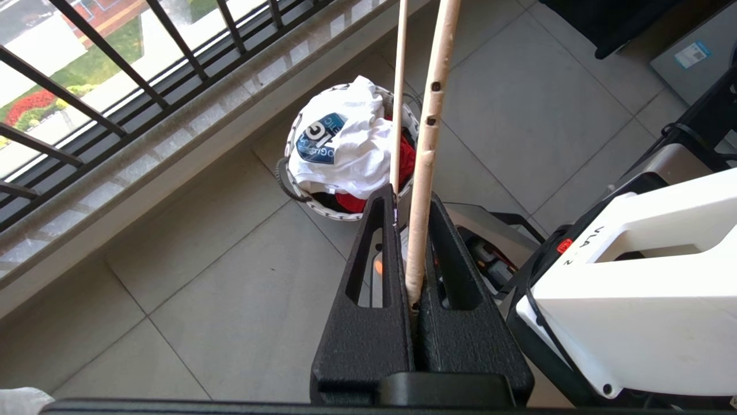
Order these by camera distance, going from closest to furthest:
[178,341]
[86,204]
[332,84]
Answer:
[86,204] → [178,341] → [332,84]

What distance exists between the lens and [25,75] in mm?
698

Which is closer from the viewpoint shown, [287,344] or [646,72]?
[287,344]

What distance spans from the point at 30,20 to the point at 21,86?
0.507 ft

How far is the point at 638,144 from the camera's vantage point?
1.483m

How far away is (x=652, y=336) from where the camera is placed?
288 mm

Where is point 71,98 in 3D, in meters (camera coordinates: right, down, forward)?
(-0.637, -0.241, 0.800)

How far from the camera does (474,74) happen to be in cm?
146.3

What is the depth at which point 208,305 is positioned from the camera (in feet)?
4.121

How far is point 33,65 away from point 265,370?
100.7cm

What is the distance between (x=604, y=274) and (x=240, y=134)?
1.169 m

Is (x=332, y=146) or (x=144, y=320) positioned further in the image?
(x=144, y=320)

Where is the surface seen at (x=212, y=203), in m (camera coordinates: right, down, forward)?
(-0.544, -0.028, 1.308)

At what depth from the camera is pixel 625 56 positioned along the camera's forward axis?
153.5 centimetres

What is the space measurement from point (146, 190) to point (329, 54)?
71.8cm

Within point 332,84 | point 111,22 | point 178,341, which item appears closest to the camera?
point 111,22

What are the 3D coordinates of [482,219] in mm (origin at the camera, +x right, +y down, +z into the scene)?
(336, 24, 1116)

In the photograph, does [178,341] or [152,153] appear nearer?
[152,153]

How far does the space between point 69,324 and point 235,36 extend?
3.458 feet

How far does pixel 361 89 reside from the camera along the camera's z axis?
1.016 meters

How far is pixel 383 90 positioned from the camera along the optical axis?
1.051 meters

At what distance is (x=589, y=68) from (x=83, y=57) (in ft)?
5.518

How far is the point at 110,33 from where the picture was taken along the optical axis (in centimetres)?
77.6
